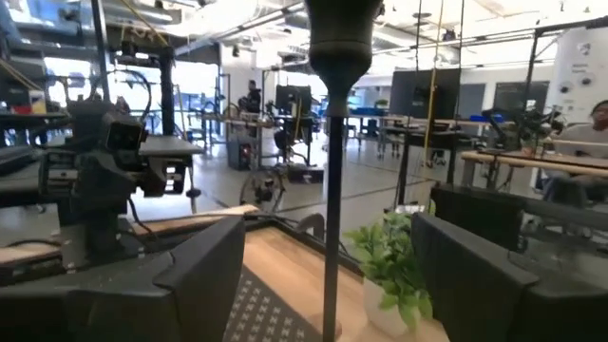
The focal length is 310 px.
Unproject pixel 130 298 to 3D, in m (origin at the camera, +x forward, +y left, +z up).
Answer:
(0.045, 0.025, -0.019)

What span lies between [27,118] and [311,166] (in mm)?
3360

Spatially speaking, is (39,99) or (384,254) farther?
(39,99)

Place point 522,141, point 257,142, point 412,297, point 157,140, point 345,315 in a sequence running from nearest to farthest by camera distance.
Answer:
point 412,297, point 345,315, point 157,140, point 522,141, point 257,142

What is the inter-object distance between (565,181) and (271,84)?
4.21 metres

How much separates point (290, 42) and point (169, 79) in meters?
4.23

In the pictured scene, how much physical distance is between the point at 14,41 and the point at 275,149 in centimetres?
358.7

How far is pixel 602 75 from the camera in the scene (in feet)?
12.05

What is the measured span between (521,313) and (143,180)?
0.47 meters

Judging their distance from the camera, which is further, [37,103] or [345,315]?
[37,103]

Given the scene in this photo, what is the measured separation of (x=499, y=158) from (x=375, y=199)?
5.659 feet

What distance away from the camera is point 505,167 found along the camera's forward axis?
9.657ft

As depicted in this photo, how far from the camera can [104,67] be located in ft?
2.91

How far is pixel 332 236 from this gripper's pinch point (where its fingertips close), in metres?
0.02

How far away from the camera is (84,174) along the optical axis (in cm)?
38.5

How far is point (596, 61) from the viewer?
371.6 cm

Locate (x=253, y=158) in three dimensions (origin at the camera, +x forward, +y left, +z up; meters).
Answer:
(5.083, 0.794, 0.245)

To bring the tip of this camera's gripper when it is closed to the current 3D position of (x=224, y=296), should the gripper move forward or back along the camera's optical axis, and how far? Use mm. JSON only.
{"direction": "back", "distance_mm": 24}

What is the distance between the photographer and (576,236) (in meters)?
2.37

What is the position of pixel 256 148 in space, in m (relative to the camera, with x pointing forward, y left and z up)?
(5.074, 0.746, 0.400)

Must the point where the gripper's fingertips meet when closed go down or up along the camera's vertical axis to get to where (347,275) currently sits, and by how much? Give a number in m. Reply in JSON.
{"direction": "down", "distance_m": 0.173}

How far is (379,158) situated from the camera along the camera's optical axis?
220.00 inches

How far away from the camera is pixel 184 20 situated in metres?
4.75

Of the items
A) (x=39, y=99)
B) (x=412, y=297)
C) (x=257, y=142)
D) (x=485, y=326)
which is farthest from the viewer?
(x=257, y=142)

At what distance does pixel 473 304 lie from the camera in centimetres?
7.5

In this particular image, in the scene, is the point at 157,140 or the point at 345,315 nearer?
the point at 345,315

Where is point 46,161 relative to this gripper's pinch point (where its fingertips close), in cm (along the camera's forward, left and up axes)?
(26.1, 32.0, 3.3)
